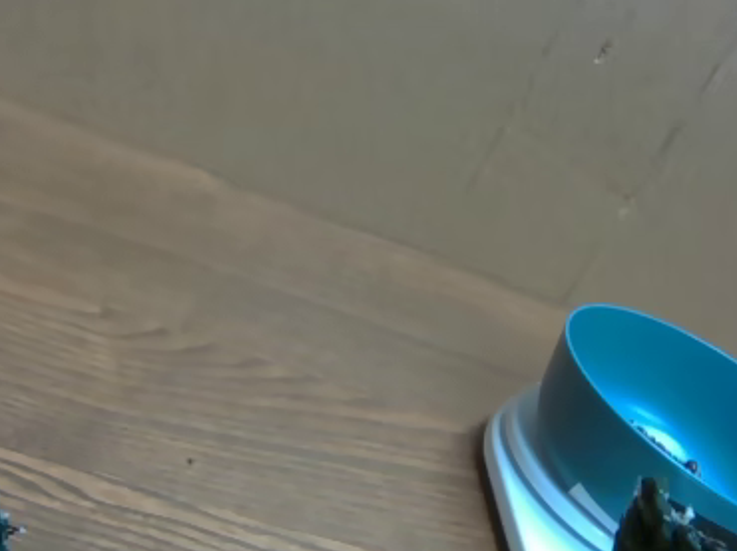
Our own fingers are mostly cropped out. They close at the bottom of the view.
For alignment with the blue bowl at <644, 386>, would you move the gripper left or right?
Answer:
Right.
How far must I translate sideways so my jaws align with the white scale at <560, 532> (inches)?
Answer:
Right 4.9in.
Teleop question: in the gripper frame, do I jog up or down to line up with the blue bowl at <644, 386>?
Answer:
Down.
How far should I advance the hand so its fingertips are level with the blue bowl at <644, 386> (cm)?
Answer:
28.0cm.
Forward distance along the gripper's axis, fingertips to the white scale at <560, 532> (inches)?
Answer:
6.9in.
